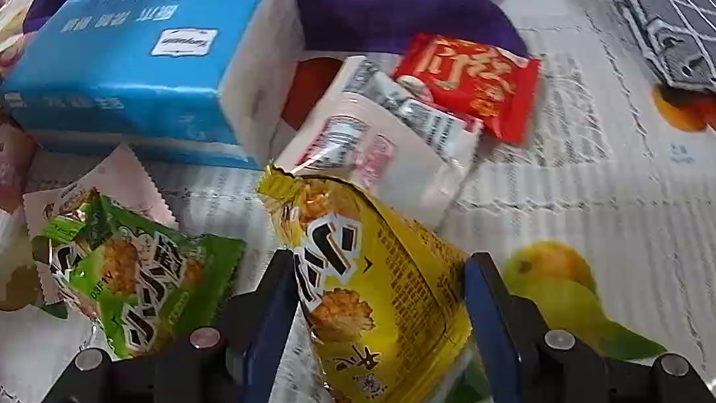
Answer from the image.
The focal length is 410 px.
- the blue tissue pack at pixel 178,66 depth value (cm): 13
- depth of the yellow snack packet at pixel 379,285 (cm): 9
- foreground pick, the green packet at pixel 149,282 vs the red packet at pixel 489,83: green packet
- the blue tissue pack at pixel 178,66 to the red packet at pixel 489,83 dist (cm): 13
